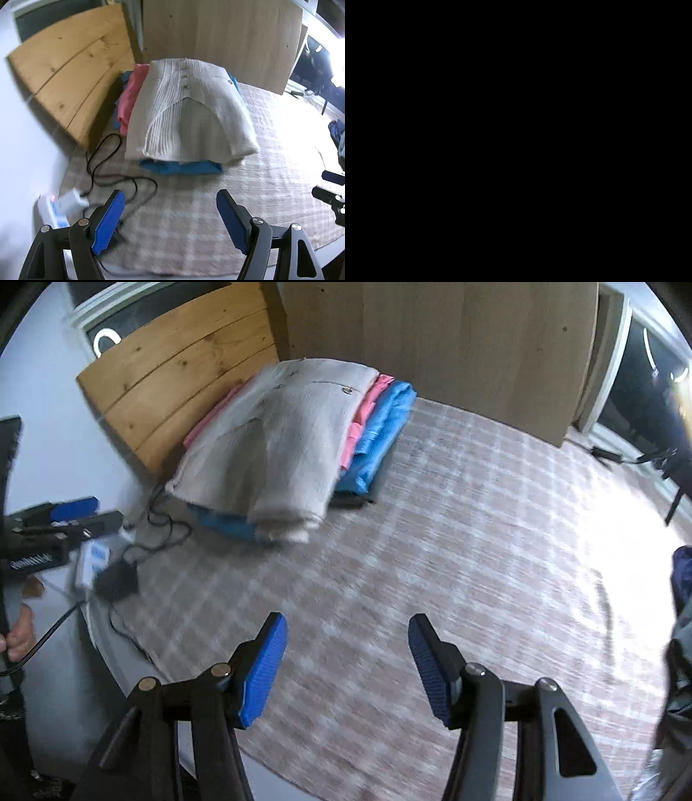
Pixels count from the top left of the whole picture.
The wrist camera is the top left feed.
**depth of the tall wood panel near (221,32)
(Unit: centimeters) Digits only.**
33.9

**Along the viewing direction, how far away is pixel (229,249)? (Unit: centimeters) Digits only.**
18.2

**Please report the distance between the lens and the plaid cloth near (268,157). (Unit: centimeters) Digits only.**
28.2

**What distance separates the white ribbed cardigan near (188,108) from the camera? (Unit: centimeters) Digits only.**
27.6

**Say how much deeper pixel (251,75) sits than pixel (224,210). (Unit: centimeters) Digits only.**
33.0

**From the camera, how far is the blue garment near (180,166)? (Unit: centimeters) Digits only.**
26.1

